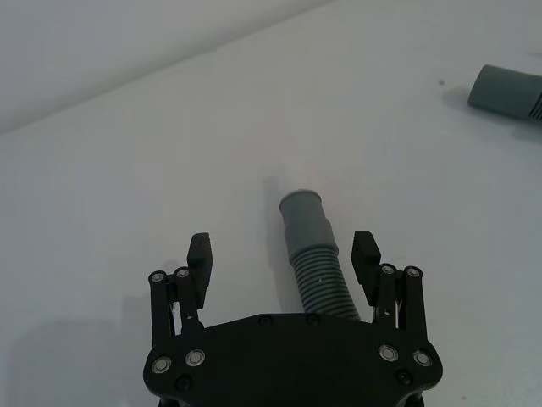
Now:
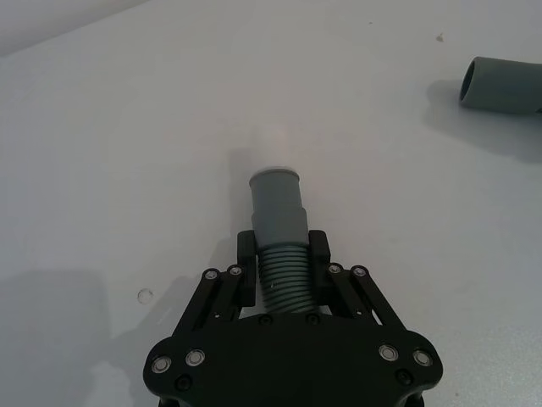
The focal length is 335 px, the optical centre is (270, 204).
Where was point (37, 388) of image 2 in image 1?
[86, 385]
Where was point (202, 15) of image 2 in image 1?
[231, 70]
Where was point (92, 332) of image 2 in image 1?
[133, 338]
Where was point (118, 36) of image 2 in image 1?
[160, 89]
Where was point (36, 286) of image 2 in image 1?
[87, 298]
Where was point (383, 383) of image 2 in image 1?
on the gripper
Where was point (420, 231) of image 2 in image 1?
[426, 250]
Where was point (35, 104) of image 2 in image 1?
[90, 147]
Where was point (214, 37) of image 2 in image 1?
[241, 88]
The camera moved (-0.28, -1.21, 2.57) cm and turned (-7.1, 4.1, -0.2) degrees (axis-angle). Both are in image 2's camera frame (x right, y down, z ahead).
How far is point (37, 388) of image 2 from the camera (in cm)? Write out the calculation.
Same point in image 1: (86, 385)
Lens distortion: small
Without the rotation = (86, 385) rotated by (7.1, -4.1, 0.2) degrees = (65, 340)
Shift in y = 340 − 388 = -48 px
Pixels from centre = 340 − 204 = 136 px
Depth = (focal length × move down − pixels from centre × move ahead) / shift = (335 × (-1.21) − 136 × 2.57) / (-48) = (-405.35 − 349.52) / (-48) = -754.87 / (-48) = 15.7 cm
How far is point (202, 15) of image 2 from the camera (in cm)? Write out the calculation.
Same point in image 1: (231, 70)
Lens distortion: small
Without the rotation = (231, 70) rotated by (7.1, -4.1, 0.2) degrees = (204, 17)
Shift in x = 204 − 202 = 2 px, too small to triangulate
Estimated depth ≈ 29.8 cm
